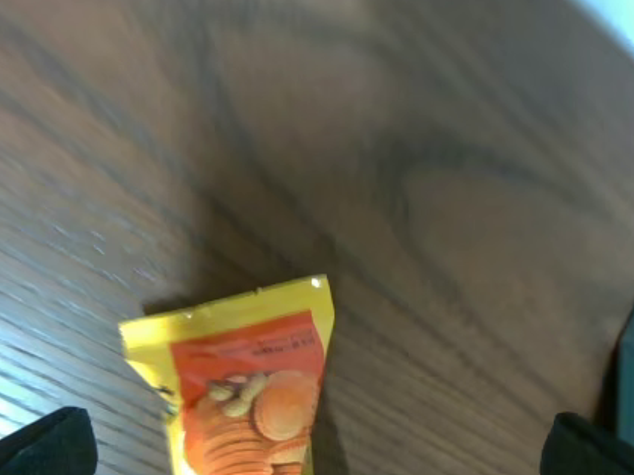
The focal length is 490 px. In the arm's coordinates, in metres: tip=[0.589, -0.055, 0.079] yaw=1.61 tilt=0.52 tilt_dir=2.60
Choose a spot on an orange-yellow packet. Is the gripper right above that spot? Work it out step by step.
Orange-yellow packet: pixel (229, 353)
Spot straight below the gripper: (256, 367)
Gap right in the picture ≈ -0.007 m
Gap up in the picture ≈ 0.004 m
Picture right, in the arm's axes = (cos(yaw), sin(yaw)) = (cos(1.61), sin(1.61)) = (-0.039, 0.999)
Picture up, in the arm's axes = (-sin(yaw), cos(yaw)) = (-0.999, -0.039)
Move = gap right · picture right + gap up · picture up = -0.007 · (-0.039, 0.999) + 0.004 · (-0.999, -0.039) = (-0.004, -0.007) m
Goal = tip + move = (0.589, -0.055) + (-0.004, -0.007) = (0.585, -0.062) m
Distance to move = √((-0.004)² + (-0.007)²) = 0.008 m
Lined up (within 0.02 m)? 0.008 < 0.02, so yes
